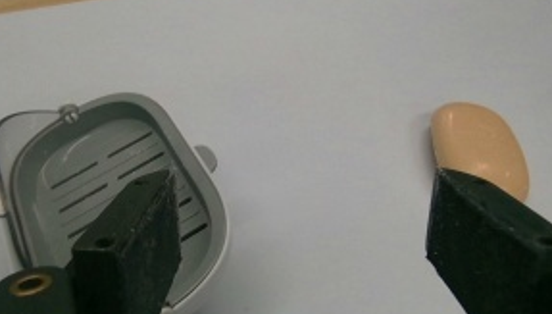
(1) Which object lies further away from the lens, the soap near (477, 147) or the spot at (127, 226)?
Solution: The soap near (477, 147) is more distant.
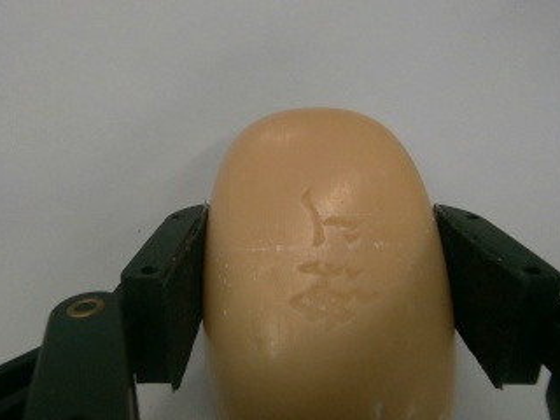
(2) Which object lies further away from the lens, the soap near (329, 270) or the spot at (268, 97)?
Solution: The spot at (268, 97) is more distant.
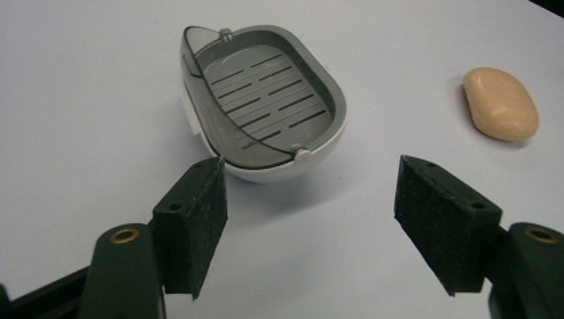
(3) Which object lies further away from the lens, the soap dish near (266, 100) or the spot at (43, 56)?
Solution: The spot at (43, 56) is more distant.
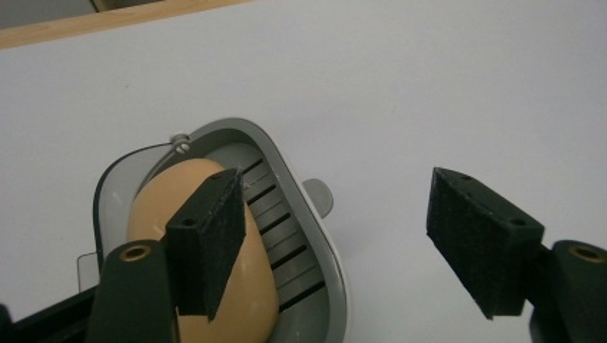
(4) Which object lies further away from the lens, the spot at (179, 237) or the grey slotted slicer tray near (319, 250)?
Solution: The grey slotted slicer tray near (319, 250) is more distant.
